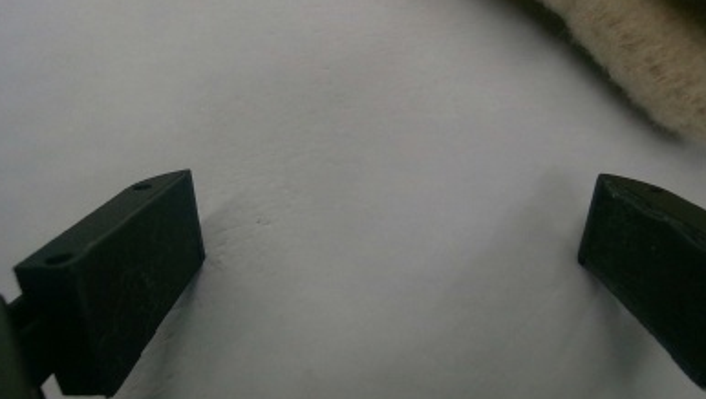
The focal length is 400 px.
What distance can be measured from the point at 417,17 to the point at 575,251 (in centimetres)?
8.8

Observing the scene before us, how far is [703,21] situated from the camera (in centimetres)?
10.4

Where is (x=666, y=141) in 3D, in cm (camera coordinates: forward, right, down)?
(11.3, 9.2, -1.7)

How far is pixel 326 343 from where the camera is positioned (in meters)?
0.090

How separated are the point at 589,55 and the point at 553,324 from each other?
89mm

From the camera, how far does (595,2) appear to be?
4.26 inches

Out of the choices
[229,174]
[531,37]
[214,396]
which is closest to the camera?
[214,396]

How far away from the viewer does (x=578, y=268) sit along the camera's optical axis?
0.097 m

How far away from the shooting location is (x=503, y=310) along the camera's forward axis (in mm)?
93

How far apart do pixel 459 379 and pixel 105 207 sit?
0.078m

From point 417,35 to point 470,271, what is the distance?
78 millimetres

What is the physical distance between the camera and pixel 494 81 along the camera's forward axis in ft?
0.397

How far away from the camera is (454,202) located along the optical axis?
10.4 centimetres

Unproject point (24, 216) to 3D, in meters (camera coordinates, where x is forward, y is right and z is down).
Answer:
(0.103, -0.084, 0.004)

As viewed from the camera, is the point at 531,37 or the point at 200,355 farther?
the point at 531,37

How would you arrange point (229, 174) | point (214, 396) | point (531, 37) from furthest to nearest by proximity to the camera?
point (531, 37)
point (229, 174)
point (214, 396)

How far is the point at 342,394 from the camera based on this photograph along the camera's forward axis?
86 mm

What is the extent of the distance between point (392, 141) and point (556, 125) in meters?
0.049

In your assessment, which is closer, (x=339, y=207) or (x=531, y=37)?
(x=339, y=207)

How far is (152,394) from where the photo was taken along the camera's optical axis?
8.6 cm

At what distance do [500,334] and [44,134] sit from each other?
0.433 feet

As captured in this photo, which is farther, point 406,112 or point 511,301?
point 406,112

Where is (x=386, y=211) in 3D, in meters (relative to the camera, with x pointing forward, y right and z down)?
(0.103, 0.009, 0.003)
